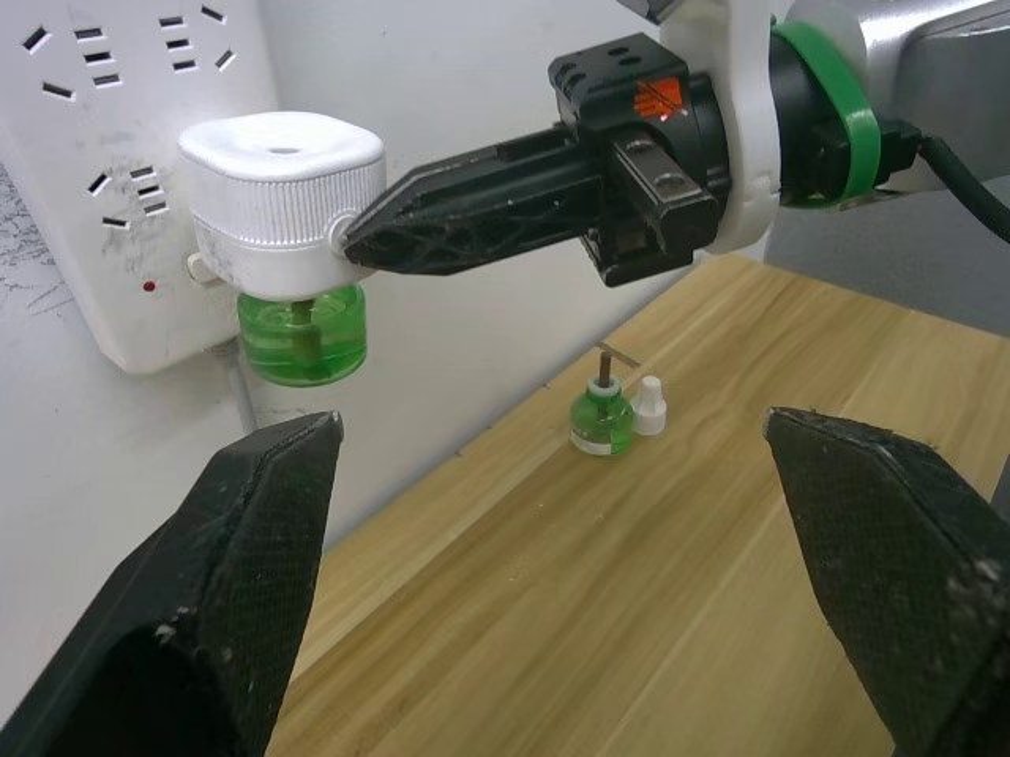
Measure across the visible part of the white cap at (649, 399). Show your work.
Real size ≈ 4.2 cm
Edges: (649, 376), (649, 436)
Apparent size = 436 - 376 = 60 px
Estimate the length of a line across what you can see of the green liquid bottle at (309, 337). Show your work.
Real size ≈ 3.9 cm
Edges: (243, 344), (367, 332)
Apparent size = √((367 - 243)² + (344 - 332)²) = 125 px
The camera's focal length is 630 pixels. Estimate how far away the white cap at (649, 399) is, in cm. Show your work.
Depth = focal length · real size / apparent size = 630 · 4.2 / 60 = 44.1 cm
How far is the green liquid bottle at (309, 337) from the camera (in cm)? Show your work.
Depth = focal length · real size / apparent size = 630 · 3.9 / 125 = 19.7 cm
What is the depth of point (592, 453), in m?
0.429
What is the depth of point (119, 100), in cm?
17.4
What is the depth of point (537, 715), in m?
0.295
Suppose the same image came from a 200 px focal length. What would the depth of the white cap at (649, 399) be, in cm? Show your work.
Depth = focal length · real size / apparent size = 200 · 4.2 / 60 = 14.0 cm
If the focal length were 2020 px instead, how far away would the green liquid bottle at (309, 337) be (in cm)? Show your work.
Depth = focal length · real size / apparent size = 2020 · 3.9 / 125 = 63.0 cm
